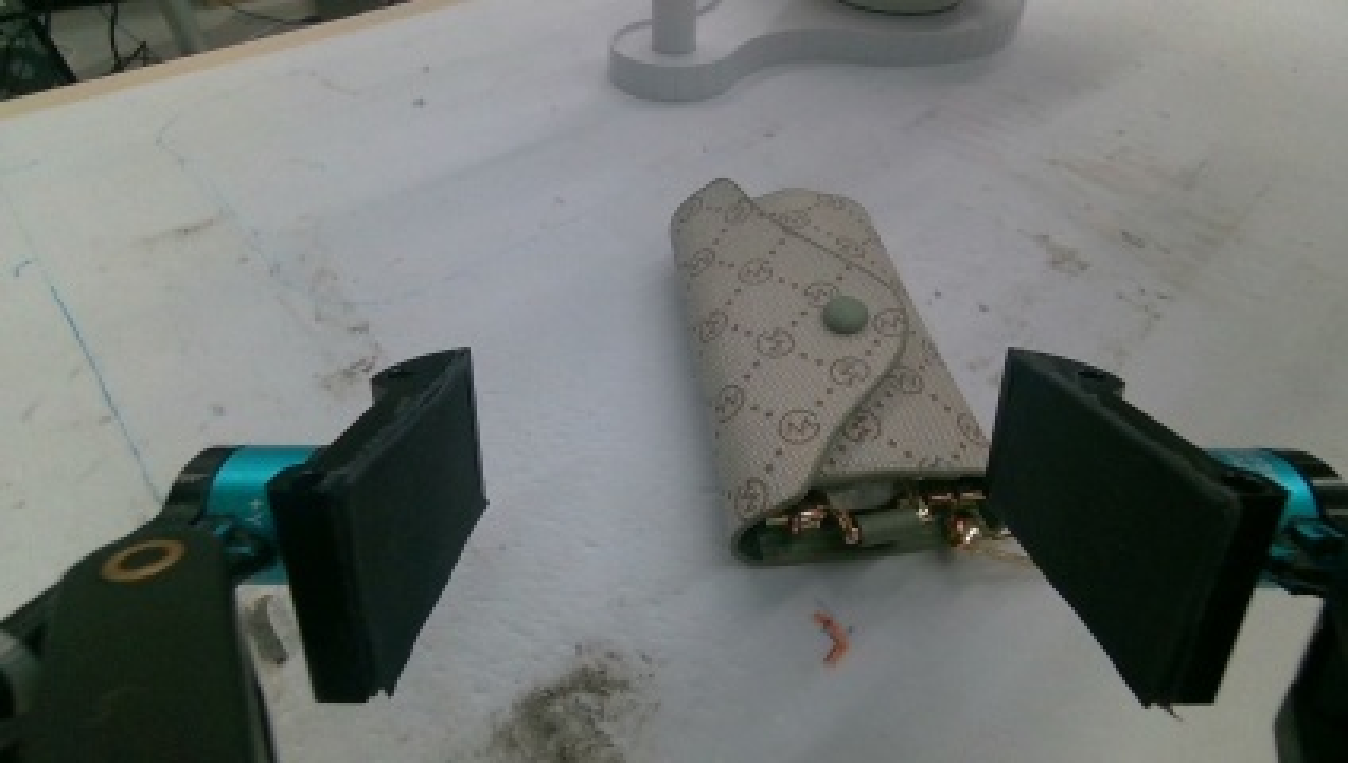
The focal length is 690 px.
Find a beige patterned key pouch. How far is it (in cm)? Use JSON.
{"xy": [850, 443], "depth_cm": 14.1}
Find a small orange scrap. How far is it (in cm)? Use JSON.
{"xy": [825, 621], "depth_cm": 14.0}
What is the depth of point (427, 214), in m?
0.238
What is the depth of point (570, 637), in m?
0.136
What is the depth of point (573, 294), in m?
0.211
